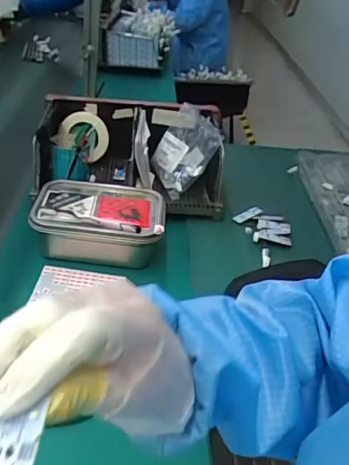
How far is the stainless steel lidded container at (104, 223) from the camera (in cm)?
91.0
